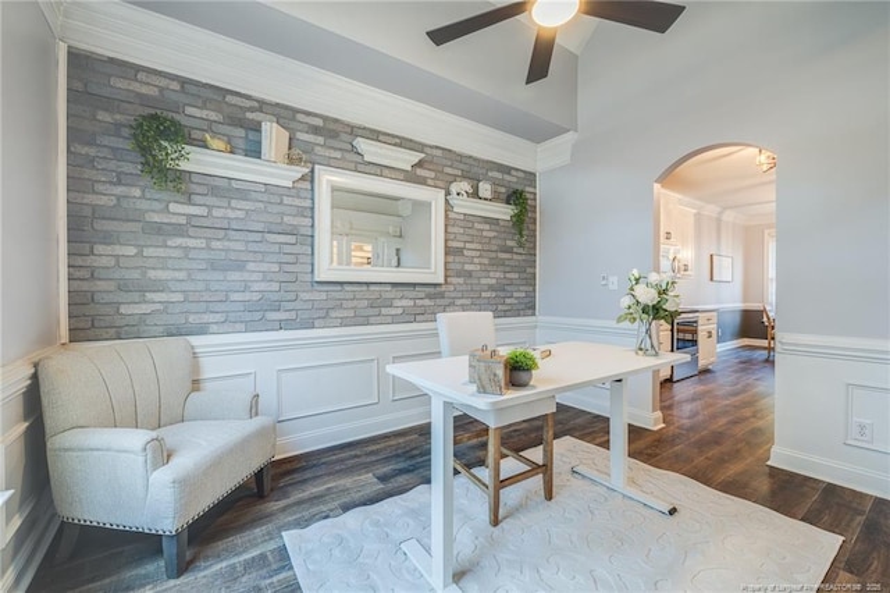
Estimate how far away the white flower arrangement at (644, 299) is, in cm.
205.9
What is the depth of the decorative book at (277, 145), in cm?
243.0
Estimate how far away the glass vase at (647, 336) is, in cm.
208.6
